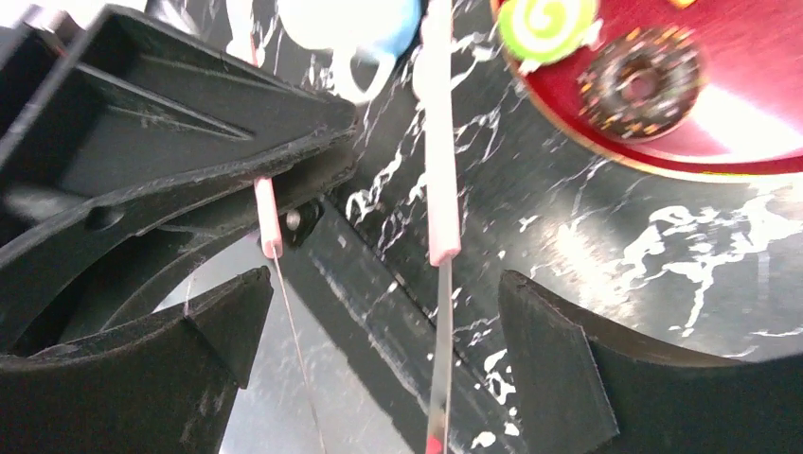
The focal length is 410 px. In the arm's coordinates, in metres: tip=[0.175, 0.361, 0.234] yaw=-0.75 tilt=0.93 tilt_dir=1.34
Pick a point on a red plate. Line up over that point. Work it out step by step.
Red plate: pixel (737, 137)
Going straight down, the gripper lands at: (538, 228)
Error right in the picture ≈ 0.121 m
Error up in the picture ≈ 0.064 m
Picture right, in the arm's axes = (cos(yaw), sin(yaw)) = (cos(-0.75), sin(-0.75)) = (0.732, -0.682)
Picture up, in the arm's axes = (-sin(yaw), cos(yaw)) = (0.682, 0.732)
Move = error right * picture right + error up * picture up = 0.121 * (0.732, -0.682) + 0.064 * (0.682, 0.732) = (0.132, -0.036) m
Target = tip + move = (0.175, 0.361) + (0.132, -0.036) = (0.307, 0.325) m
Distance to move = sqrt(0.132^2 + (-0.036)^2) = 0.137 m
Lined up before moving (within 0.02 m)? 0.137 >= 0.02, so no
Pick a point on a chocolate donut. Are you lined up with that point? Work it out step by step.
Chocolate donut: pixel (653, 54)
Going straight down, the gripper lands at: (538, 228)
Error right in the picture ≈ 0.075 m
Error up in the picture ≈ 0.113 m
Picture right, in the arm's axes = (cos(yaw), sin(yaw)) = (cos(-0.75), sin(-0.75)) = (0.732, -0.682)
Picture up, in the arm's axes = (-sin(yaw), cos(yaw)) = (0.682, 0.732)
Move = error right * picture right + error up * picture up = 0.075 * (0.732, -0.682) + 0.113 * (0.682, 0.732) = (0.132, 0.032) m
Target = tip + move = (0.175, 0.361) + (0.132, 0.032) = (0.307, 0.393) m
Distance to move = sqrt(0.132^2 + 0.032^2) = 0.136 m
Lined up (within 0.02 m)? 0.136 >= 0.02, so no
